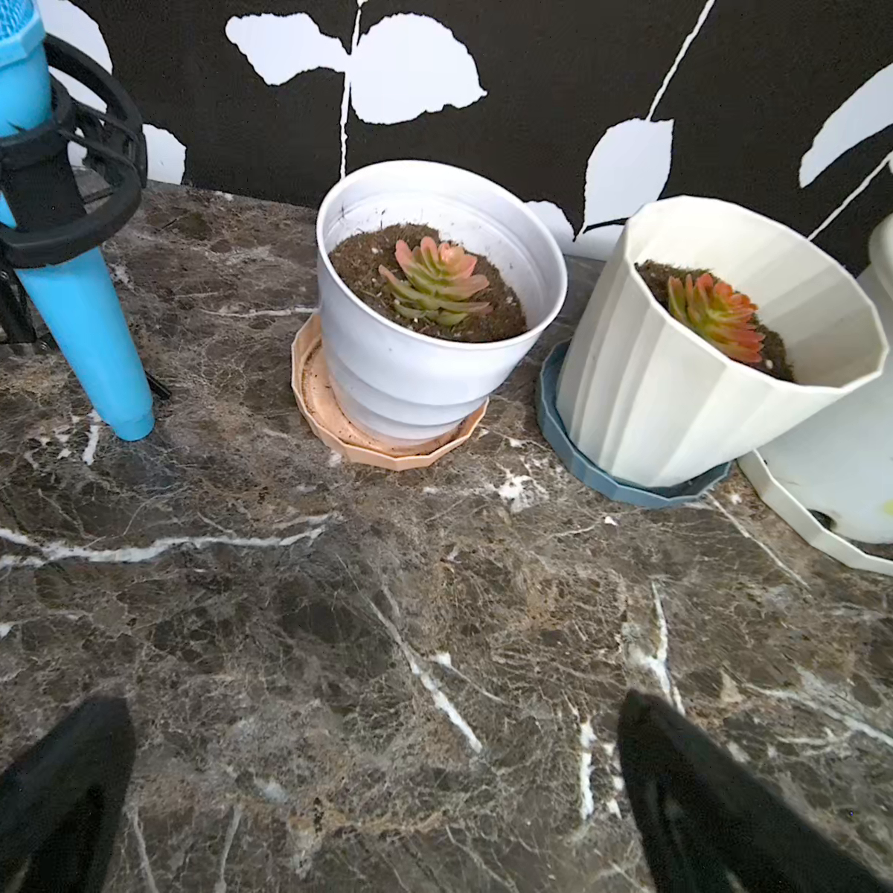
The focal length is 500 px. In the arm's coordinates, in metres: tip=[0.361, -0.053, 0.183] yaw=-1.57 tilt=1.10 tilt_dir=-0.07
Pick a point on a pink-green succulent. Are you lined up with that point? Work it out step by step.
Pink-green succulent: at (442, 280)
Going straight down, the gripper lands at: (322, 778)
Gap right in the picture ≈ 0.046 m
Gap up in the picture ≈ 0.203 m
Picture right, in the arm's axes = (cos(yaw), sin(yaw)) = (cos(-1.57), sin(-1.57)) = (0.001, -1.000)
Picture up, in the arm's axes = (-sin(yaw), cos(yaw)) = (1.000, 0.001)
Move = gap right * picture right + gap up * picture up = 0.046 * (0.001, -1.000) + 0.203 * (1.000, 0.001) = (0.203, -0.046) m
Goal = tip + move = (0.361, -0.053) + (0.203, -0.046) = (0.564, -0.099) m
Length of the move = sqrt(0.203^2 + (-0.046)^2) = 0.208 m
Lined up (within 0.02 m)? 0.208 >= 0.02, so no
